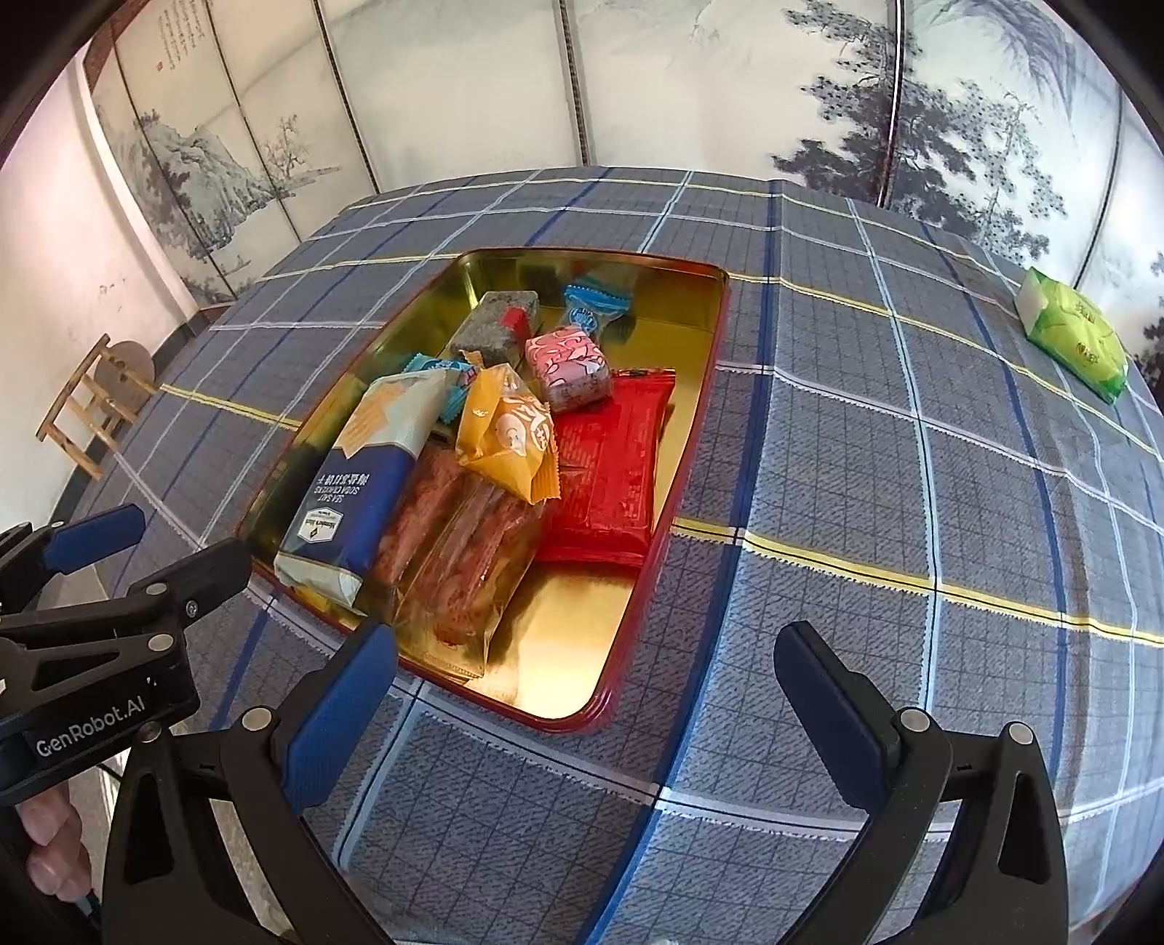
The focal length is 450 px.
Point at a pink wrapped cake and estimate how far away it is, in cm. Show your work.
Location: (572, 366)
Endpoints: (537, 381), (602, 353)
Size in pixels = sqrt((602 - 537)**2 + (381 - 353)**2) = 71 px
Real size ~ 3.3 cm
Distance = focal length * real size / size in pixels = 450 * 3.3 / 71 = 20.9 cm
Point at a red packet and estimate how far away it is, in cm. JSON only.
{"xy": [602, 480], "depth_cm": 19.1}
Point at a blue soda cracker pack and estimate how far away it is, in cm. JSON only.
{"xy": [364, 480], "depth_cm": 17.6}
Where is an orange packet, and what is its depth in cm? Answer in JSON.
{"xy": [508, 435], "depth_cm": 15.6}
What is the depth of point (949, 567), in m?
0.159
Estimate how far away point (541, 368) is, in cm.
20.0
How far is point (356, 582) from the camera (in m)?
0.156
